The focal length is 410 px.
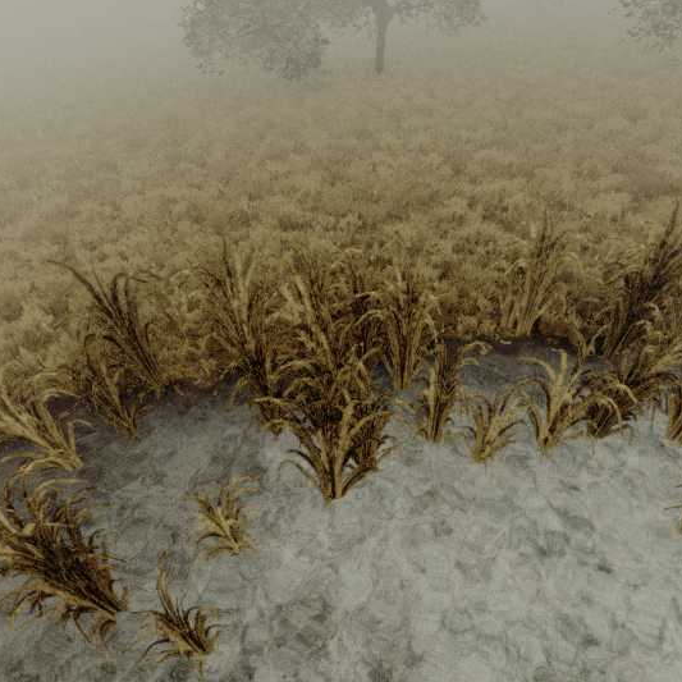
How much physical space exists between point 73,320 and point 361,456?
5.22 meters

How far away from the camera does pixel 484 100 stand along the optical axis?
44.0 feet

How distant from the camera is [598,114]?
37.0 feet

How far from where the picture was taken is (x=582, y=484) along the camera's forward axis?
4.18 m

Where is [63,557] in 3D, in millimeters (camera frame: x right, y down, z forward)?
(-1962, 1522, 2968)

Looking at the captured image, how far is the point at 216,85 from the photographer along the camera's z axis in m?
19.2

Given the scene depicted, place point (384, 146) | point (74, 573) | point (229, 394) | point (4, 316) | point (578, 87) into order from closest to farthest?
point (74, 573)
point (229, 394)
point (4, 316)
point (384, 146)
point (578, 87)

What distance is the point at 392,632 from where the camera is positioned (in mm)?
3422

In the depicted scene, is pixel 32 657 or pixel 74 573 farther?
pixel 32 657

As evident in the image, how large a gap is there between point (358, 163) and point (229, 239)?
4.28 metres

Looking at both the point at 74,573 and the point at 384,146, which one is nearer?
the point at 74,573

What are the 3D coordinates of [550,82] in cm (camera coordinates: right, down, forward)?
(814, -1004, 1544)

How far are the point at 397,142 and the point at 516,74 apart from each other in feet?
30.0

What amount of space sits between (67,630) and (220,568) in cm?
127

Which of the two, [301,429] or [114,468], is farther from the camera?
[114,468]

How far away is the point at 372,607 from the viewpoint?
355 centimetres

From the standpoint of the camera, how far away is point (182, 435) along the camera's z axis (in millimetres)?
4869

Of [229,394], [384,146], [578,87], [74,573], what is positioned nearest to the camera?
[74,573]

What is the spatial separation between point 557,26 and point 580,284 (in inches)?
1312

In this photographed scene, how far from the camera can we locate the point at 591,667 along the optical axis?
320 centimetres

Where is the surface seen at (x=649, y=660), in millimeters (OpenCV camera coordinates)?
(2338, 2417, 3208)

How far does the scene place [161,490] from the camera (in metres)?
4.39
